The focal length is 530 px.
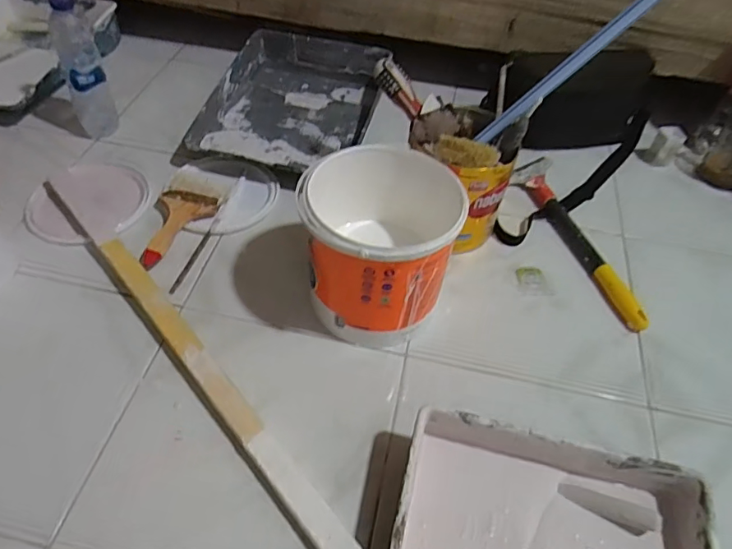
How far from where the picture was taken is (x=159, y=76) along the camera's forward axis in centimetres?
109.2

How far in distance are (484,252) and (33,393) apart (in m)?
0.642

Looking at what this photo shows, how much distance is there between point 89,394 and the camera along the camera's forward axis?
24.57 inches

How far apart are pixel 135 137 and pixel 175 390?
54.6 centimetres

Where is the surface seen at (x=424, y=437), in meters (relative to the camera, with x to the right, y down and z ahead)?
(0.061, 0.172, 0.556)

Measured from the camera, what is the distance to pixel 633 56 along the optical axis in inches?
36.19

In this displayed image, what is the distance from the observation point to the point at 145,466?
0.575 meters

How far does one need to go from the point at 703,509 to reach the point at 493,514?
194 millimetres

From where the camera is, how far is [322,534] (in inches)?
20.20

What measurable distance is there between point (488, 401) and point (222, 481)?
324 mm

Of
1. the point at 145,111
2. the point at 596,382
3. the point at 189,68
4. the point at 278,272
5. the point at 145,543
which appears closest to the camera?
the point at 145,543

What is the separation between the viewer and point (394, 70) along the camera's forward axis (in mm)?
727

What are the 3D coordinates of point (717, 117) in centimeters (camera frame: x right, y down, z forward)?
(65.3, -29.1, 99.0)

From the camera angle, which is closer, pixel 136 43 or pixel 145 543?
pixel 145 543

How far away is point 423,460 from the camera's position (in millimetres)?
548

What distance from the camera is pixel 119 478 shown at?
0.565 metres

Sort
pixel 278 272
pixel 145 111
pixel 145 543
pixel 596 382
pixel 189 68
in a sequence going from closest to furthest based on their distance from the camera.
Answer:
1. pixel 145 543
2. pixel 596 382
3. pixel 278 272
4. pixel 145 111
5. pixel 189 68

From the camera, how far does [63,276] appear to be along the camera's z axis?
0.735m

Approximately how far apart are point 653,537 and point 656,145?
729 mm

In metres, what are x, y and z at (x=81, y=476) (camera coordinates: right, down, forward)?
(-0.308, 0.219, 0.564)

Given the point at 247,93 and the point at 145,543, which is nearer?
the point at 145,543

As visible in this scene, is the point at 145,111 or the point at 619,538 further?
the point at 145,111

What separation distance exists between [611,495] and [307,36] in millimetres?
965
